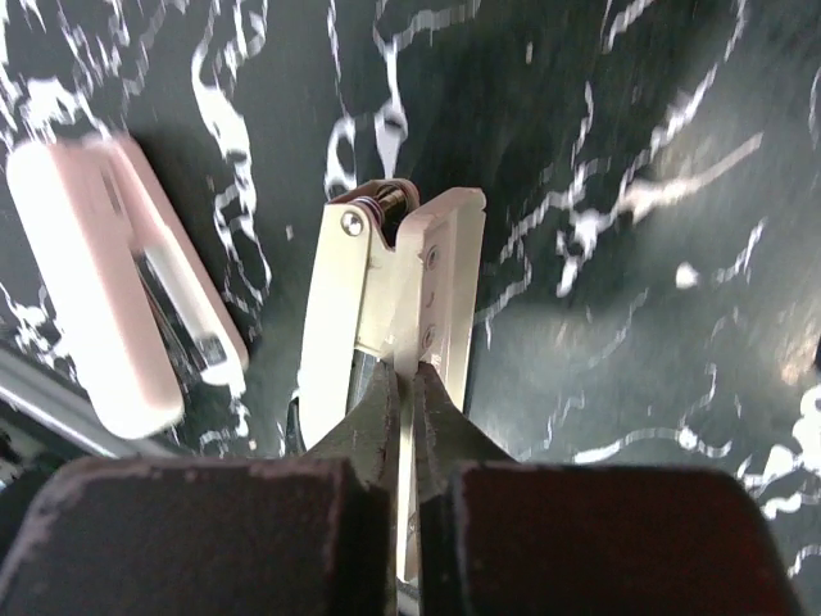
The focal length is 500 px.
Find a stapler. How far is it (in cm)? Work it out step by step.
Pixel: (149, 330)
Opposite edges: (49, 144), (183, 403)
Span in the image = sqrt((183 - 49)^2 + (403 - 144)^2) = 292 px
Actual span ≈ 9.7 cm
Depth = focal length * actual span / span in the image = 500 * 9.7 / 292 = 16.6 cm
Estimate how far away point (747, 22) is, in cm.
11.6
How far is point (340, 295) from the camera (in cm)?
13.4
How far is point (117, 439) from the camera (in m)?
0.29
